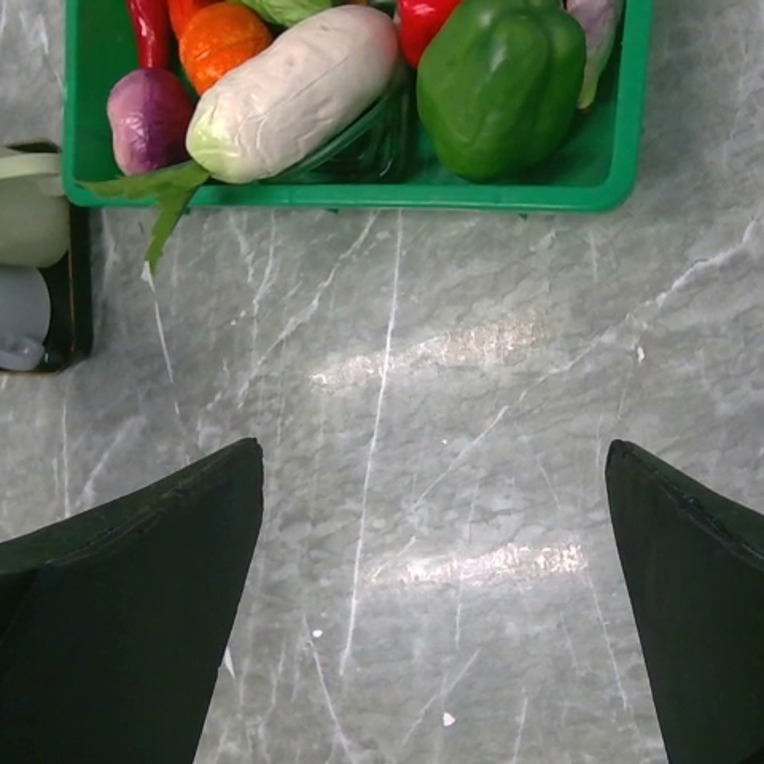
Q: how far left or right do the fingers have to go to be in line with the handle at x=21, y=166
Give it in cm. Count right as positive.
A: -29.3
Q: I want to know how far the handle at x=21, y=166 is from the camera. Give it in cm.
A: 42.1
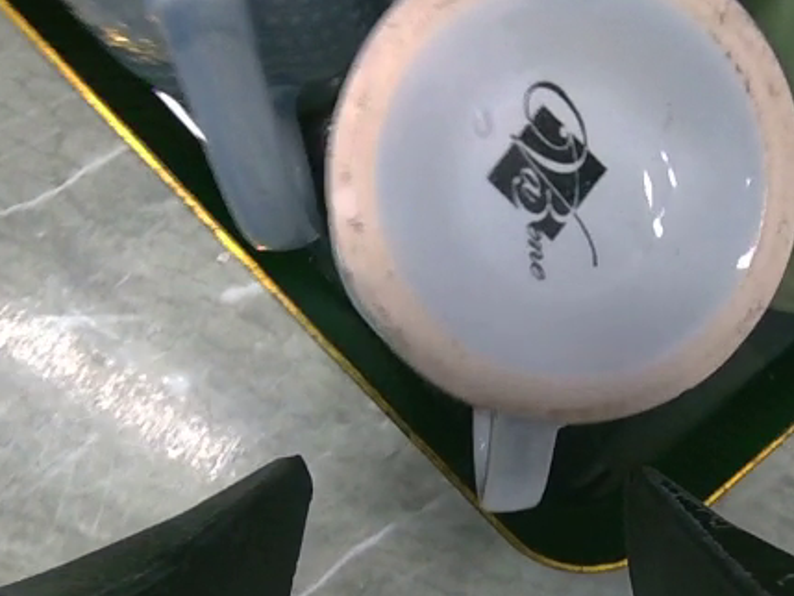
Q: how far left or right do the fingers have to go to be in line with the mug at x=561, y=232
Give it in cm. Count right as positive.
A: 1.6
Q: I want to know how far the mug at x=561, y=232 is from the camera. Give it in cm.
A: 10.4
